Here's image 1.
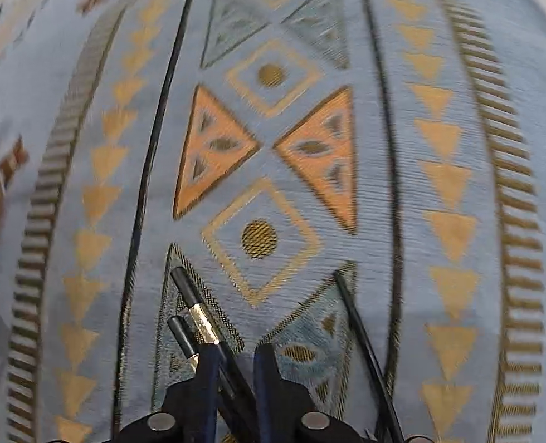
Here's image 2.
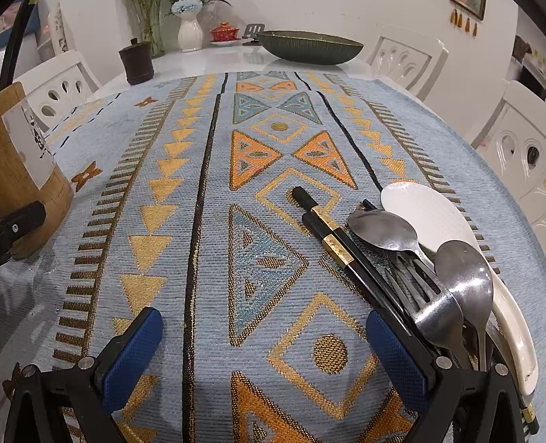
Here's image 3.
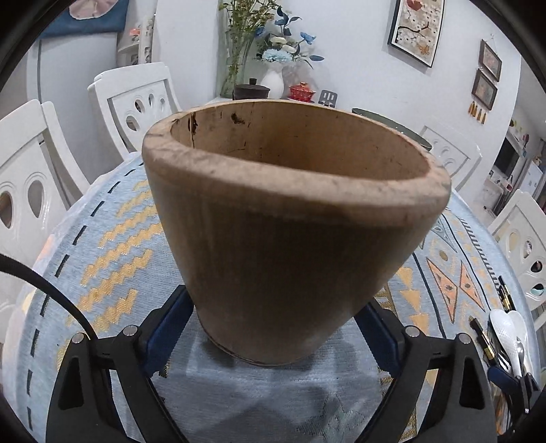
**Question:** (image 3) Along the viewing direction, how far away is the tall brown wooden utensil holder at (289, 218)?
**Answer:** approximately 0.035 m

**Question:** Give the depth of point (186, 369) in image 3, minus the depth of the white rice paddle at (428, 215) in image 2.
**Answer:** -0.036 m

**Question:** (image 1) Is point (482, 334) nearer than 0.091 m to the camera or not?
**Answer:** no

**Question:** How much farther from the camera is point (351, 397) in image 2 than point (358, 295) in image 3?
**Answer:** 0.026 m

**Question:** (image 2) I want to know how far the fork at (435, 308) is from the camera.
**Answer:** approximately 0.095 m

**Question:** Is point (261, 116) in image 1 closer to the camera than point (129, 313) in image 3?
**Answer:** no

